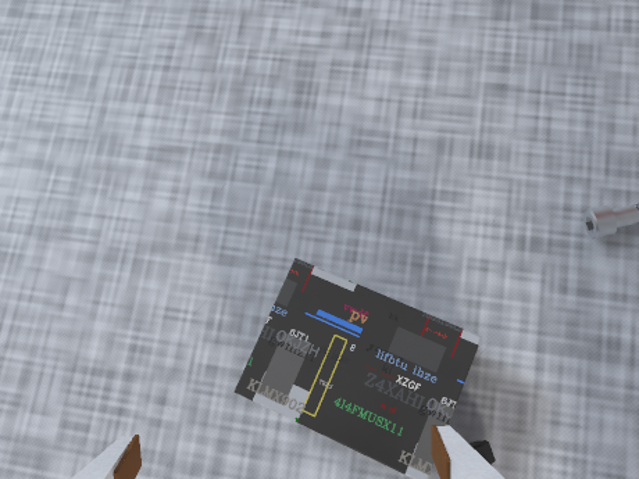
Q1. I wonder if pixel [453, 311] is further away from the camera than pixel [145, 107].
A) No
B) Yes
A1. A

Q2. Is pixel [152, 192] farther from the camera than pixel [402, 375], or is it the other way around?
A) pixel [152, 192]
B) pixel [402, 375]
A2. A

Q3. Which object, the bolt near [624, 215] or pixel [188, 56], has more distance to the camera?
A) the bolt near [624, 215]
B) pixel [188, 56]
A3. B

